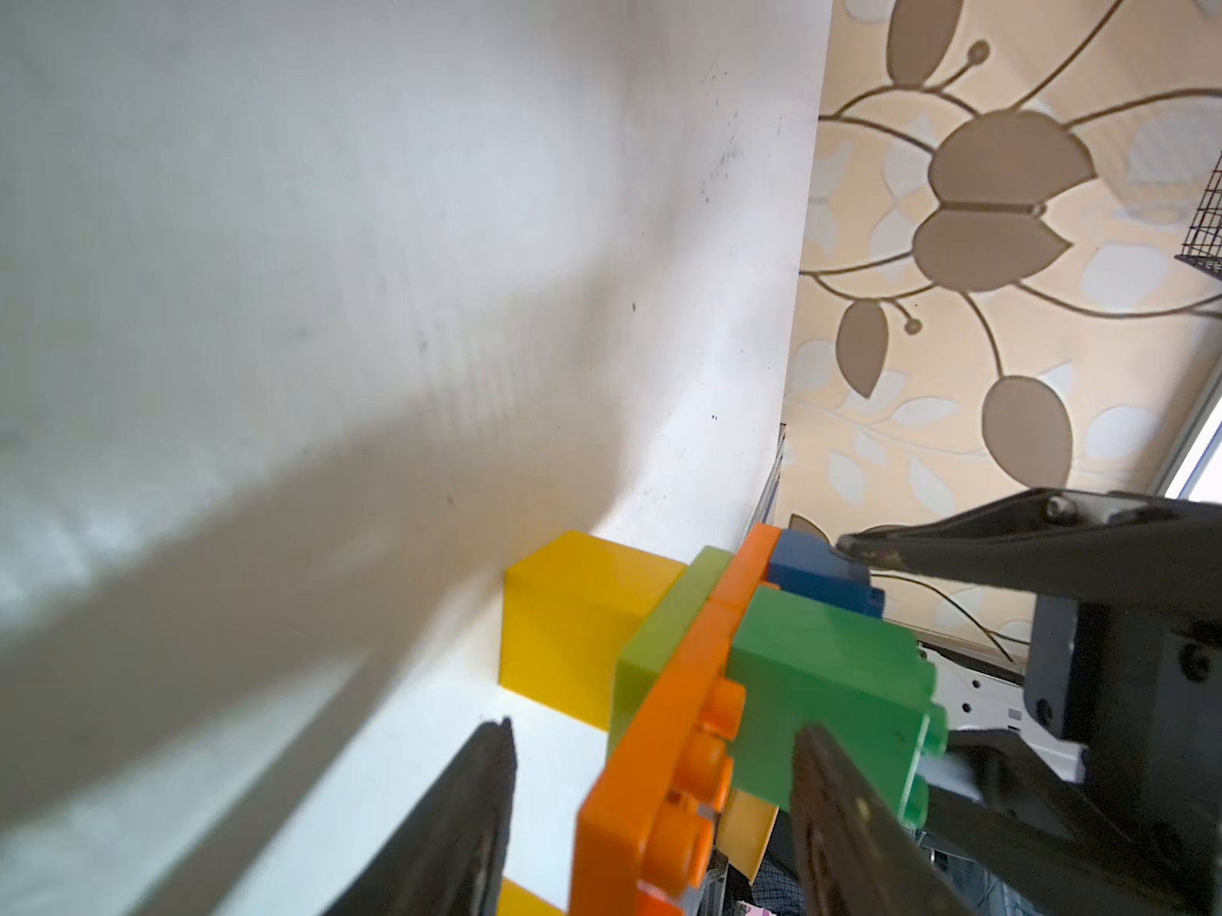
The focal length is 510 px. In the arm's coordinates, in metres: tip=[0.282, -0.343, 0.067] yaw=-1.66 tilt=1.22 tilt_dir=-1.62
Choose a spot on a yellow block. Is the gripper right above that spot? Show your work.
Yellow block: pixel (565, 614)
Spot straight below the gripper: (441, 675)
Error right in the image ≈ 0.022 m
Error up in the image ≈ 0.003 m
Image right, in the arm's axes = (cos(yaw), sin(yaw)) = (cos(-1.66), sin(-1.66)) = (-0.089, -0.996)
Image up, in the arm's axes = (-sin(yaw), cos(yaw)) = (0.996, -0.089)
Move = error right × image right + error up × image up = 0.022 × (-0.089, -0.996) + 0.003 × (0.996, -0.089) = (0.001, -0.022) m
Goal = tip + move = (0.282, -0.343) + (0.001, -0.022) = (0.283, -0.365) m
Length of the move = √(0.001² + (-0.022)²) = 0.022 m
Lined up (within 0.02 m)? 0.022 ≥ 0.02, so no
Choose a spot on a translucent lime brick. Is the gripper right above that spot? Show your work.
Translucent lime brick: pixel (669, 630)
Spot straight below the gripper: (441, 675)
Error right in the image ≈ 0.020 m
Error up in the image ≈ 0.008 m
Image right, in the arm's axes = (cos(yaw), sin(yaw)) = (cos(-1.66), sin(-1.66)) = (-0.089, -0.996)
Image up, in the arm's axes = (-sin(yaw), cos(yaw)) = (0.996, -0.089)
Move = error right × image right + error up × image up = 0.020 × (-0.089, -0.996) + 0.008 × (0.996, -0.089) = (0.006, -0.021) m
Goal = tip + move = (0.282, -0.343) + (0.006, -0.021) = (0.288, -0.364) m
Length of the move = √(0.006² + (-0.021)²) = 0.022 m
Lined up (within 0.02 m)? 0.022 ≥ 0.02, so no
